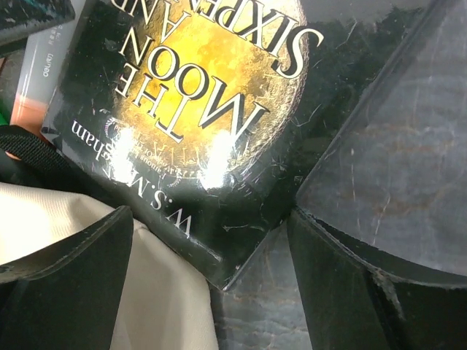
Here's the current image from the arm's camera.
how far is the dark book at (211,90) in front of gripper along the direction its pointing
Approximately 4.1 centimetres.
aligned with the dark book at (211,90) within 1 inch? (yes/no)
No
